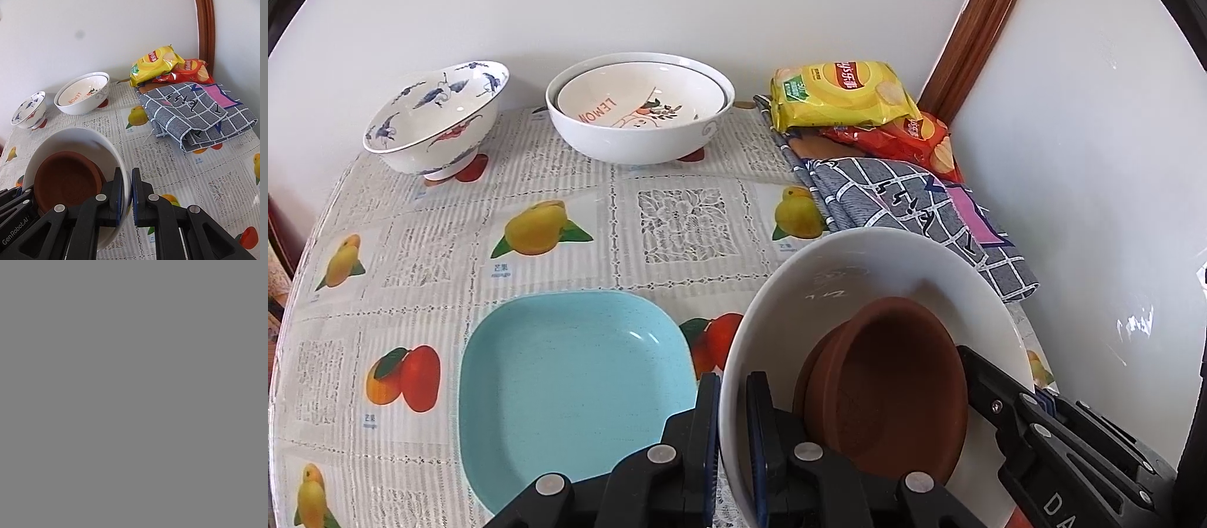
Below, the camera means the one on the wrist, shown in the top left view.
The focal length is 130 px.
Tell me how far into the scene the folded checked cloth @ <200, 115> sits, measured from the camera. Estimated at 27.5 cm.
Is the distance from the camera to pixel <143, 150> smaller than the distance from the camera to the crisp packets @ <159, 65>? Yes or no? yes
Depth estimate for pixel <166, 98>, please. It's 31.7 cm away.
